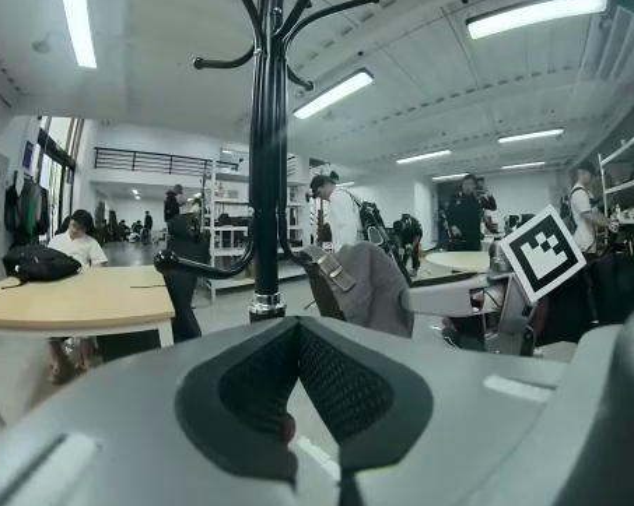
Need depth of the point at column 227, row 298 from the camera. In meters, please. Answer: 2.85
Determine whether the point at column 361, row 297 is positioned at a distance of less than 0.1 m from the camera. Answer: No.
Estimate how far the point at column 361, row 297 lies from the point at column 140, row 88 in the physical scene. In meters, please. Answer: 3.38
Which has the lower depth value, the point at column 350, row 38 or the point at column 140, row 88? Answer: point at column 350, row 38
Give an estimate of the distance between the point at column 350, row 38 and the point at column 403, row 151. In meters, please. Answer: 3.54
How far off is the point at column 358, row 31 from whoever took this picture in meters? Answer: 1.27
